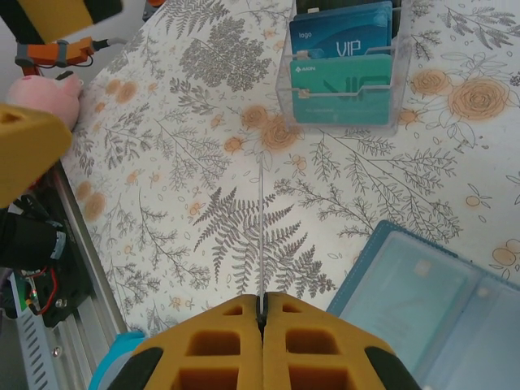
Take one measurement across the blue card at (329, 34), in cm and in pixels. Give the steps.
Physical span ≈ 8.8 cm
Edge pixels: (290, 41), (391, 25)
Apparent span = √((391 − 290)² + (41 − 25)²) = 102 px
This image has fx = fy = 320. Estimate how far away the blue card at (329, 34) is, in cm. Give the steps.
Depth = focal length × physical span / apparent span = 320 × 8.8 / 102 = 27.6 cm
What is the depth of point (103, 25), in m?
0.57
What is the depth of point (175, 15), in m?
0.50
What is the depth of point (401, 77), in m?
0.28
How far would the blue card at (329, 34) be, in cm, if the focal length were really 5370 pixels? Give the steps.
Depth = focal length × physical span / apparent span = 5370 × 8.8 / 102 = 463.3 cm
